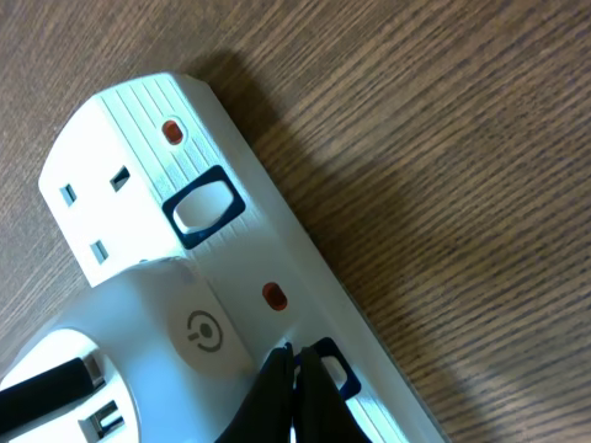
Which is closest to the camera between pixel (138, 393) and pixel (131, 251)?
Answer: pixel (138, 393)
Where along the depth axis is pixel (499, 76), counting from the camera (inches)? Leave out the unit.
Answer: 3.7
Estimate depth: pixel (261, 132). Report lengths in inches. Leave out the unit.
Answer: 4.8
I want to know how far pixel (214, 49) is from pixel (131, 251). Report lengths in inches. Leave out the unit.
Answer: 2.7
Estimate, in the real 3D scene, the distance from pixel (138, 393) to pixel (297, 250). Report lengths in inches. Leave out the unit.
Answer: 2.0
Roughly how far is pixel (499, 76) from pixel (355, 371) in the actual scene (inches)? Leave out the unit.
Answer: 3.1
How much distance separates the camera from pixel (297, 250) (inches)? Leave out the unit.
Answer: 4.2
